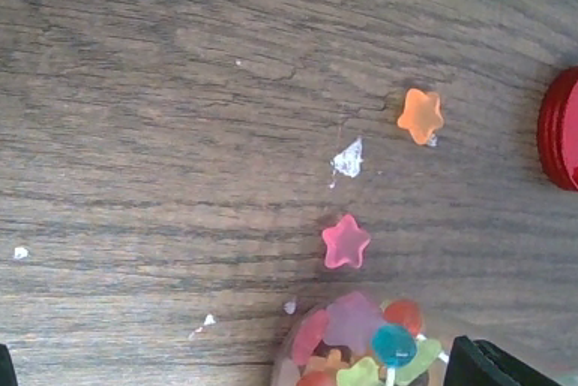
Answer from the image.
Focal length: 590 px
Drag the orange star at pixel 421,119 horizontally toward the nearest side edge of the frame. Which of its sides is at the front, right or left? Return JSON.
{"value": "right"}
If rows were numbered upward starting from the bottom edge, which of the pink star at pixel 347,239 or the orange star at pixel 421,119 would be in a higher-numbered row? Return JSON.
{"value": "the orange star"}
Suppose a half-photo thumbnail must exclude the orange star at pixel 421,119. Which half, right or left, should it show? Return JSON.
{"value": "left"}
